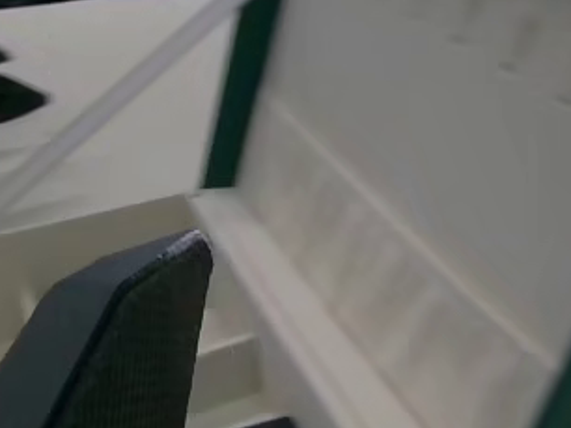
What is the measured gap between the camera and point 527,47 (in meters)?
0.222

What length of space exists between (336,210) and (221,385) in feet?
0.296

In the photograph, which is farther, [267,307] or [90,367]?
[267,307]

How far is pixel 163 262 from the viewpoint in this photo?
0.289 ft

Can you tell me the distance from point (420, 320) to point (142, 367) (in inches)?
7.70

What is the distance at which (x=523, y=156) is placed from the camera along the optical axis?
22.4 cm

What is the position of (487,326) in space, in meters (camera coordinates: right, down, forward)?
(0.067, 0.038, 0.236)

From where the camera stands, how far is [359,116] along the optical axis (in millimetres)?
305

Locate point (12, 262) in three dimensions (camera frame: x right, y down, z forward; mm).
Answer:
(-125, 23, 363)

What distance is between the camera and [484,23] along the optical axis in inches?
9.39

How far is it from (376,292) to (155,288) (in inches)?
8.23

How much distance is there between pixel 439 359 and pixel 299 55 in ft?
0.536

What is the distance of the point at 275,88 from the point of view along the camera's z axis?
36.4 cm

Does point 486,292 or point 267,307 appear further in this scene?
point 267,307

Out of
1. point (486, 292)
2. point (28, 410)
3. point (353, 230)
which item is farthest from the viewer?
point (353, 230)

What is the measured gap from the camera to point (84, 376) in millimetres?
67

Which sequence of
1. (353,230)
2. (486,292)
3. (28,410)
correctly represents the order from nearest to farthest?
(28,410) → (486,292) → (353,230)

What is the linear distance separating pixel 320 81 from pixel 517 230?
5.40 inches

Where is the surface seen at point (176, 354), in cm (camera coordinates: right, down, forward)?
(-1.3, 1.7, 9.1)

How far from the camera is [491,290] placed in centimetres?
23.5

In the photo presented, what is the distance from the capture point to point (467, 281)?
0.804 ft

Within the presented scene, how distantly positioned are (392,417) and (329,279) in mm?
70

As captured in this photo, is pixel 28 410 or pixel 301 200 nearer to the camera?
pixel 28 410
